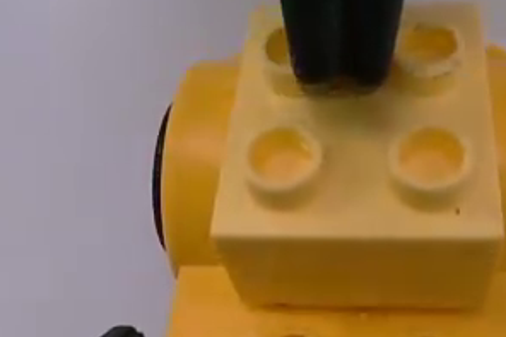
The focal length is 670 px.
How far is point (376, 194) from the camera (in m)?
0.073
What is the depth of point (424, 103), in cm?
7.9
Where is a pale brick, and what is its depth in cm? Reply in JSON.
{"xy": [359, 242], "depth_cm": 7.1}
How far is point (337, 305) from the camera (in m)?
0.082
